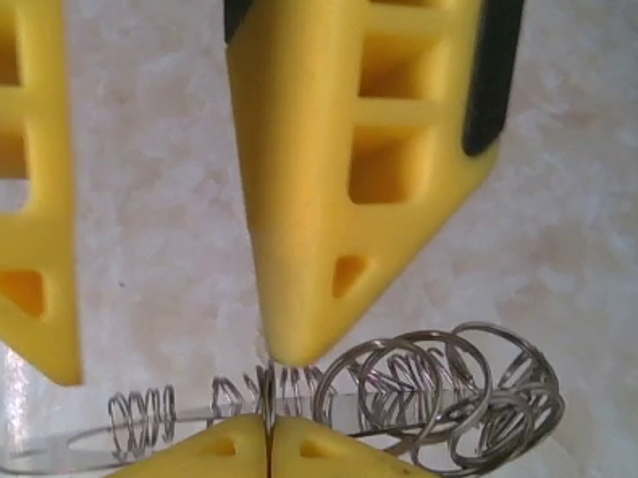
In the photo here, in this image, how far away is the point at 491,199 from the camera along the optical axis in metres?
0.490

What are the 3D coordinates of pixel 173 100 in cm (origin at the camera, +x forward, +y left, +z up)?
(52.0, 12.2, 11.6)

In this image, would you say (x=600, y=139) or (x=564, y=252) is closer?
(x=564, y=252)

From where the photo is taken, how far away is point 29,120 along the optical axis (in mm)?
62

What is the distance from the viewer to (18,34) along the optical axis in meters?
0.060

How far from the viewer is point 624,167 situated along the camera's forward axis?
502 millimetres

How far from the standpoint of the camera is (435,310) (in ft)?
1.505

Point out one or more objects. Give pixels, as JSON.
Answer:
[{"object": "keyring", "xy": [430, 399]}]

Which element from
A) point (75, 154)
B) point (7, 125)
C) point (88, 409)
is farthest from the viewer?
point (75, 154)

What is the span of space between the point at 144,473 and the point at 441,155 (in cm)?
5.3

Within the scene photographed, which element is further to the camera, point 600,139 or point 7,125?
point 600,139

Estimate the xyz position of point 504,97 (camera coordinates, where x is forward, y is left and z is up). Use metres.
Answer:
(0.083, -0.024, 0.018)

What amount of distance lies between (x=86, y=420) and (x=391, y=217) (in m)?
0.404

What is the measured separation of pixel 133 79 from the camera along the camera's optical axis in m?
0.527

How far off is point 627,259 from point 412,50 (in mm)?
448

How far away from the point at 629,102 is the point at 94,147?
43.3 cm

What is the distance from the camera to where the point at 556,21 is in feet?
1.811

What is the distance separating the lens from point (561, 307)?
0.461m
